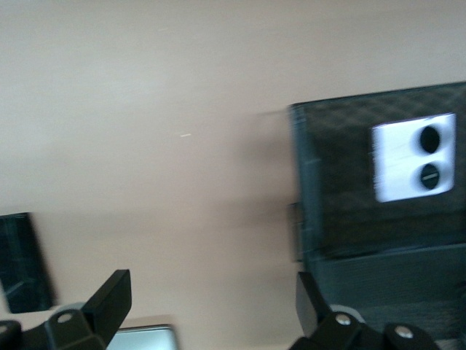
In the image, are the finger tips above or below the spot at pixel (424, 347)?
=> In the image, the finger tips are above the spot at pixel (424, 347).
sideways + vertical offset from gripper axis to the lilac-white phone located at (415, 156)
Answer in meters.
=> Move 0.26 meters right and 0.06 meters up.
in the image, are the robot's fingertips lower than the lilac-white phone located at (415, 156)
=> Yep.
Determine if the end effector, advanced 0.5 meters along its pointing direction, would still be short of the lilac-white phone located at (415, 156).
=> Nope
